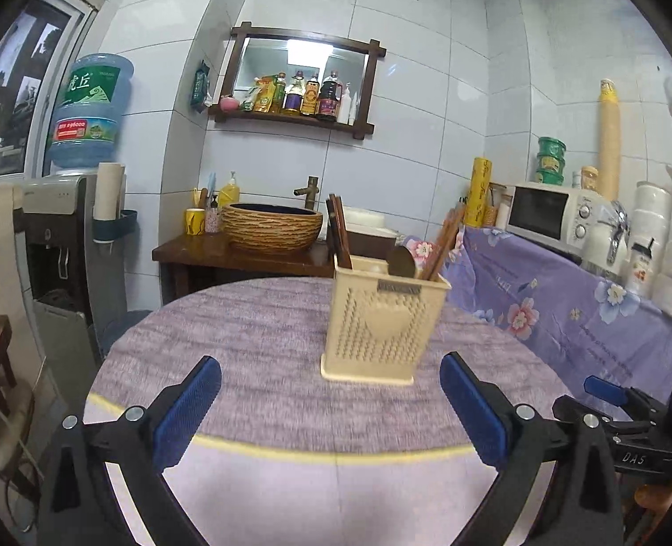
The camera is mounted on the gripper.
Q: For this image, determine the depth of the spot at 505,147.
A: 1.123 m
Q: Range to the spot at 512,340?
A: 0.517 m
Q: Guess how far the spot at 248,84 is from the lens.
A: 1.027 m
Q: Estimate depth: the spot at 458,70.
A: 1.124 m
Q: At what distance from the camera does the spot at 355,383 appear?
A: 0.344 m
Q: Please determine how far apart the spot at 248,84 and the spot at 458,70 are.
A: 1.163 m
